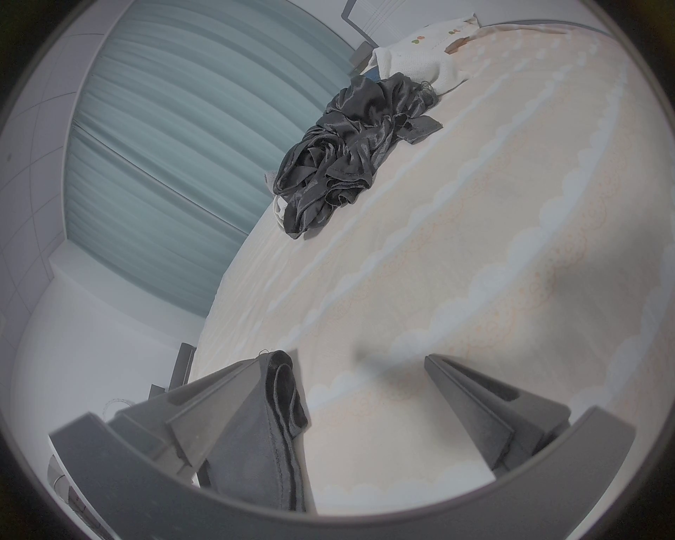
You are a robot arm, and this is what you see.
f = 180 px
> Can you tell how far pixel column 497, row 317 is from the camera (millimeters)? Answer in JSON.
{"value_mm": 69}
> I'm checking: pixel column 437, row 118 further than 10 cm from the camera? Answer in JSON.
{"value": true}
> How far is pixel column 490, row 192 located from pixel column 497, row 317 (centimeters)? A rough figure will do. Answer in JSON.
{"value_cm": 8}
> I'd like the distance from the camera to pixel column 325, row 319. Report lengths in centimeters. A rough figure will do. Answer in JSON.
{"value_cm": 16}
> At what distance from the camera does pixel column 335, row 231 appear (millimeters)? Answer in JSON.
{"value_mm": 230}
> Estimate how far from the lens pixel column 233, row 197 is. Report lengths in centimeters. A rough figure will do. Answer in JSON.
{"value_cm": 134}
